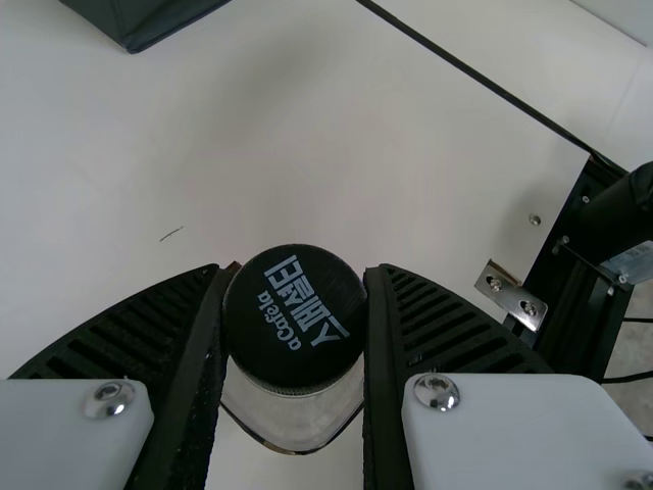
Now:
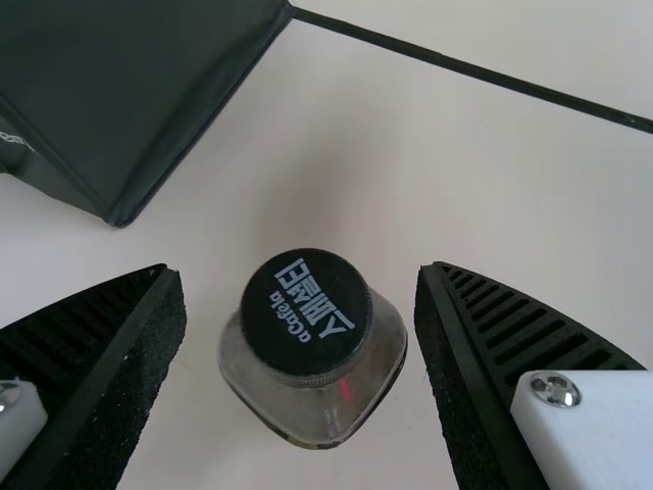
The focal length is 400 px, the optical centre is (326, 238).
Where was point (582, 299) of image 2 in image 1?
[430, 180]
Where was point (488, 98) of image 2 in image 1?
[413, 53]
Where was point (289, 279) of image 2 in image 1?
moved
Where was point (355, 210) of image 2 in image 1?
[298, 90]
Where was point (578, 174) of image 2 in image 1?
[455, 113]
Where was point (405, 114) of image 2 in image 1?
[353, 46]
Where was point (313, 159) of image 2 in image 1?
[280, 53]
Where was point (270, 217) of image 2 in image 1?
[239, 77]
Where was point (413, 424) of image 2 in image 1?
[297, 213]
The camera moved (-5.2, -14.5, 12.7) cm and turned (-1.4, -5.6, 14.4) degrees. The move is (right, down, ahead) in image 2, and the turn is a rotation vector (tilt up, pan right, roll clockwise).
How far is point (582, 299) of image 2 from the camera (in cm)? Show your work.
Same point in image 1: (430, 180)
Lens distortion: small
Corrected for the turn = (430, 180) rotated by (1.4, 5.6, -14.4) degrees = (453, 138)
Parallax in y = 138 - 299 = -161 px
Pixels from centre = 138 - 238 = -100 px
Depth = (focal length × move down - pixels from centre × move ahead) / parallax = (400 × (-14.5) - (-100) × 12.7) / (-161) = (-5800 - (-1270)) / (-161) = -4530 / (-161) = 28.1 cm
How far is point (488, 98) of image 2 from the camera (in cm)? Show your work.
Same point in image 1: (413, 53)
Lens distortion: small
Corrected for the turn = (413, 53) rotated by (1.4, 5.6, -14.4) degrees = (404, 16)
Parallax in x = 404 - 488 = -84 px
Pixels from centre = 404 - 326 = 78 px
Depth = (focal length × move right - pixels from centre × move ahead) / parallax = (400 × (-5.2) - 78 × 12.7) / (-84) = (-2080 - 990.6) / (-84) = -3070.6 / (-84) = 36.6 cm
